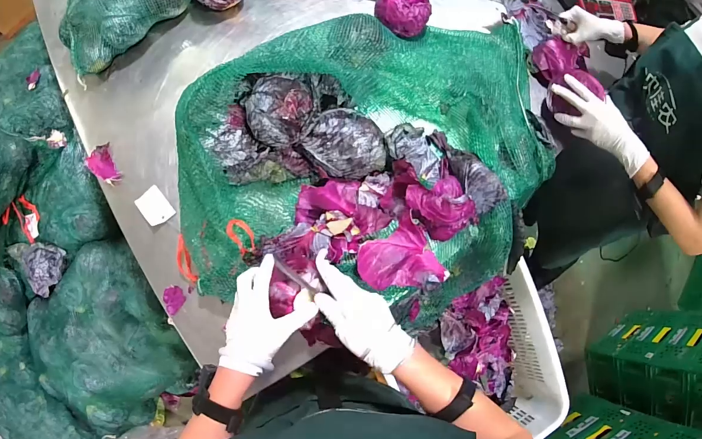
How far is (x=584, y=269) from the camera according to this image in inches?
53.26

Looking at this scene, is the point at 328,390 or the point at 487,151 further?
the point at 487,151

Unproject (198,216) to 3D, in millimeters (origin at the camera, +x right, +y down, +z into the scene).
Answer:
(-222, -4, 498)

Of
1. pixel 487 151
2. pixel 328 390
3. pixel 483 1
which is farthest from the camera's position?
pixel 483 1

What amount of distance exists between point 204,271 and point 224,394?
0.643 ft

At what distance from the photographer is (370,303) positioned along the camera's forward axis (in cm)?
44.1

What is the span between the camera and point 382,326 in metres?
0.432

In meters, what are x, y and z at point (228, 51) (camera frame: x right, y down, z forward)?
(-0.233, -0.342, 0.648)

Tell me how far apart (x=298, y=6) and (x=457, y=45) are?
1.101 feet

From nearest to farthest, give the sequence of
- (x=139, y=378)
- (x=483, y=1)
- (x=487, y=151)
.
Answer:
(x=487, y=151) → (x=483, y=1) → (x=139, y=378)

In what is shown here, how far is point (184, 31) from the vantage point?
642 mm

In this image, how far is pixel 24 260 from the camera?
2.179ft

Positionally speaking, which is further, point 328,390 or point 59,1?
point 59,1

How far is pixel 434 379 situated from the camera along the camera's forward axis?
39.0 centimetres

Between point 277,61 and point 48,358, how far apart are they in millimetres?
934

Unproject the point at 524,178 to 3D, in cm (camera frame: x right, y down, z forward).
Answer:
(32.1, -7.1, 60.6)

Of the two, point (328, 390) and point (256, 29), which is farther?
point (256, 29)

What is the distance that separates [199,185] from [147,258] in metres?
0.180

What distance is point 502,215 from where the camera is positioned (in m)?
0.573

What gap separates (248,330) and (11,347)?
93.1 centimetres

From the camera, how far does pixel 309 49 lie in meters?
0.526

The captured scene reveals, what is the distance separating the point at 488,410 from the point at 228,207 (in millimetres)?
434

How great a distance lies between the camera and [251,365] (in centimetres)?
39.4
